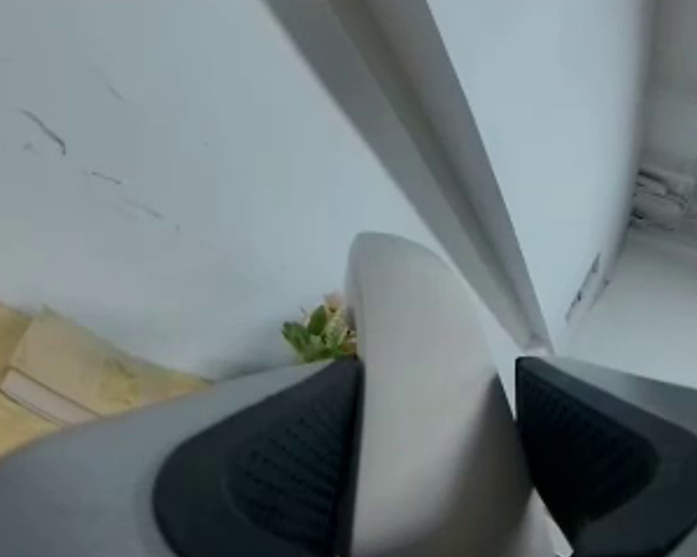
From this vantage point, how far off is the spot at (x=670, y=266)? Round it.
2.7 m
Between the spot at (x=537, y=248) and the spot at (x=583, y=301), which is at greater depth?
the spot at (x=583, y=301)
More than 2 m between the camera and the spot at (x=245, y=332)? Return a boolean.
false
Find the distance between the spot at (x=469, y=92) and the camera. Round it.
0.6 m
Which of these two is further from the camera: the spot at (x=110, y=194), the spot at (x=693, y=320)?
the spot at (x=693, y=320)
Checking: how far is the spot at (x=670, y=266) from the spot at (x=110, y=194)? Round it.
4.2 m
